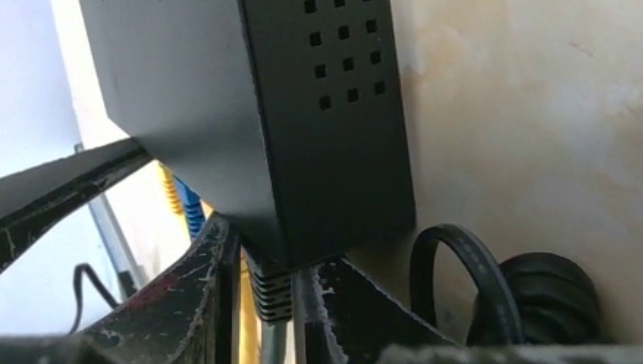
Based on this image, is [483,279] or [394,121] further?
[394,121]

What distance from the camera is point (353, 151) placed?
10.3cm

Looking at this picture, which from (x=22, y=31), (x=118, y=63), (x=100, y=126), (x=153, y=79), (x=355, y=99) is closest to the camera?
(x=355, y=99)

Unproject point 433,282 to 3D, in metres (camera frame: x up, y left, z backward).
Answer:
(-0.017, -0.019, -0.113)

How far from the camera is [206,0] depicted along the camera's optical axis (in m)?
0.099

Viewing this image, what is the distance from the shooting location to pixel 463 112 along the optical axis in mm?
93

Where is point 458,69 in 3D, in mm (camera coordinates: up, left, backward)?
(16, -19, -90)

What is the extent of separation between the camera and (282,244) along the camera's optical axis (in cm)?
10.2

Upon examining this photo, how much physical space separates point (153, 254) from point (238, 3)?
0.353 m

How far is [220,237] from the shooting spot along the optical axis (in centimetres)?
11.7

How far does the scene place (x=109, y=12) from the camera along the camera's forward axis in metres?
0.174

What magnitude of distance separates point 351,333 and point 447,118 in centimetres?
3.6

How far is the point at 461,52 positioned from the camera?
0.088m

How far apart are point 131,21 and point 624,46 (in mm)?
119

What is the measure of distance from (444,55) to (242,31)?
0.029 metres

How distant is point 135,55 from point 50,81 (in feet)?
1.838

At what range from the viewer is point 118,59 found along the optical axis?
18.1 centimetres

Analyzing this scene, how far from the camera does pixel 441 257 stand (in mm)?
110

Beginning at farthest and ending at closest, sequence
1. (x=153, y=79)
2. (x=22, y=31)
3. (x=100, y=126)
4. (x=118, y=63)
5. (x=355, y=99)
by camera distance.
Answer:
(x=22, y=31) → (x=100, y=126) → (x=118, y=63) → (x=153, y=79) → (x=355, y=99)

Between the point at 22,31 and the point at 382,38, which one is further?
the point at 22,31

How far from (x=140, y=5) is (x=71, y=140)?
0.616m

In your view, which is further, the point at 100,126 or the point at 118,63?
the point at 100,126

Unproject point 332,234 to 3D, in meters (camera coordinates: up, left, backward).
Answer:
(-0.008, -0.002, -0.105)
